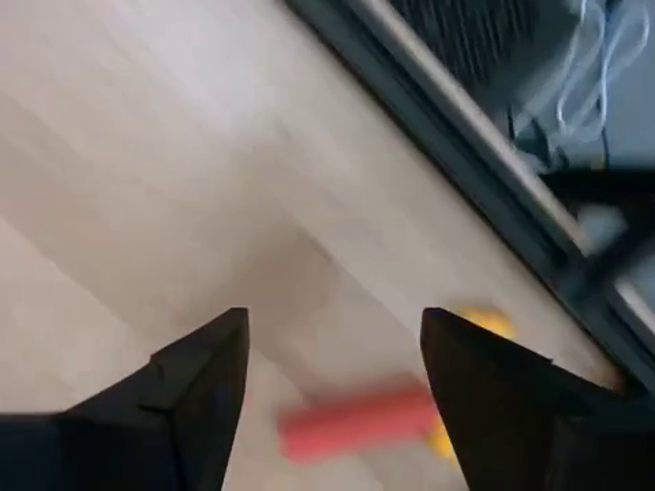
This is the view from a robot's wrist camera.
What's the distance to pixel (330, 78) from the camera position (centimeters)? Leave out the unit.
19.5
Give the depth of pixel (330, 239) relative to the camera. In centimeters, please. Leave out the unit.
20.8
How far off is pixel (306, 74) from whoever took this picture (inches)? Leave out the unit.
7.6
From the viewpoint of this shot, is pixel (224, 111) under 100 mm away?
No
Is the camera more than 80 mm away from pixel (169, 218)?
Yes
